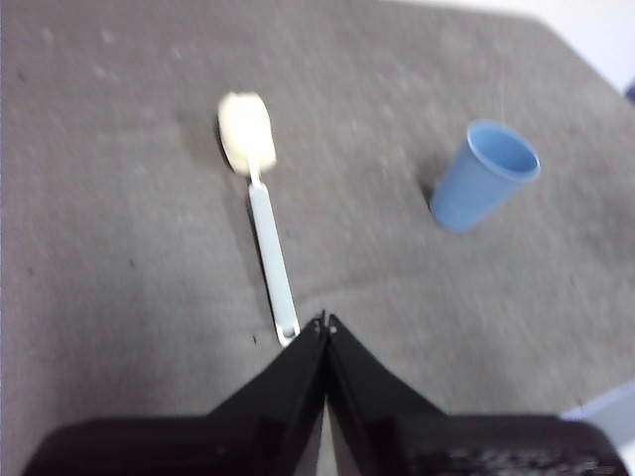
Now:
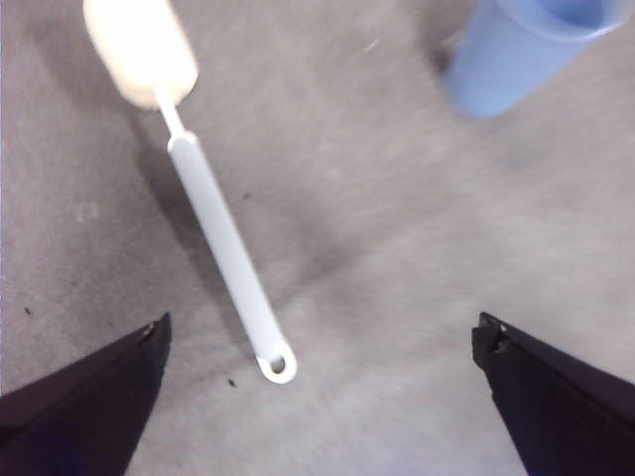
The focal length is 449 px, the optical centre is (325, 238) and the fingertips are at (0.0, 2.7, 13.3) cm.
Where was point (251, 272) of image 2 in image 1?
[284, 273]
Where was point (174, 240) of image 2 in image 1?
[235, 247]
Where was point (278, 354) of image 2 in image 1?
[291, 325]
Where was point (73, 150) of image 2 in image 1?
[186, 183]
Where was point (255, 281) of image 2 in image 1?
[286, 279]
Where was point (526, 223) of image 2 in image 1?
[472, 296]
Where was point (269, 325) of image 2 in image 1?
[289, 308]
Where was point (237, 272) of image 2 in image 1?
[275, 271]
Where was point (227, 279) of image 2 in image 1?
[268, 274]
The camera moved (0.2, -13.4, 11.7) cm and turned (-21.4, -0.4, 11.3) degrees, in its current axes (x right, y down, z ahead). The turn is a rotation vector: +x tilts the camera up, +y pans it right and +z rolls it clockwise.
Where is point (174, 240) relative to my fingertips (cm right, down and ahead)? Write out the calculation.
Same point in image 1: (235, 247)
Lens distortion: small
With the camera's turn undone = (235, 247) rotated by (21.4, 0.4, -11.3) degrees = (220, 93)
Disparity in y = 93 − 240 = -147 px
Pixels from centre = 93 − 238 = -145 px
Depth = (focal length × move down − pixels from centre × move ahead) ÷ disparity = (449 × (-13.4) − (-145) × 11.7) ÷ (-147) = (-6016.6 − (-1696.5)) ÷ (-147) = -4320.1 ÷ (-147) = 29.4 cm
Right of the camera = (x − centre x) × depth ÷ focal length = (174 − 325) × 29.4 ÷ 449 = -9.9 cm
Down from the camera = (y − centre y) × depth ÷ focal length = (240 − 238) × 29.4 ÷ 449 = 0.1 cm
From the fingertips = (right, down, depth) − fingertips = (-9.9, 0.1, 29.4) − (0.0, 2.7, 13.3) = (-9.9, -2.6, 16.1) cm
Would closing now pinch that exact spot? no
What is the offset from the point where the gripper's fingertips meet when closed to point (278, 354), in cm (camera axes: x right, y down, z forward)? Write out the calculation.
Same point in image 1: (291, 325)
Lens distortion: small
With the camera's turn undone = (291, 325) rotated by (21.4, 0.4, -11.3) degrees = (295, 161)
Disparity in y = 161 − 354 = -193 px
Pixels from centre = 161 − 238 = -77 px
Depth = (focal length × move down − pixels from centre × move ahead) ÷ disparity = (449 × (-13.4) − (-77) × 11.7) ÷ (-193) = (-6016.6 − (-900.9)) ÷ (-193) = -5115.7 ÷ (-193) = 26.5 cm
Right of the camera = (x − centre x) × depth ÷ focal length = (278 − 325) × 26.5 ÷ 449 = -2.8 cm
Down from the camera = (y − centre y) × depth ÷ focal length = (354 − 238) × 26.5 ÷ 449 = 6.8 cm
From the fingertips = (right, down, depth) − fingertips = (-2.8, 6.8, 26.5) − (0.0, 2.7, 13.3) = (-2.8, 4.1, 13.2) cm
Would closing now pinch that exact spot? no
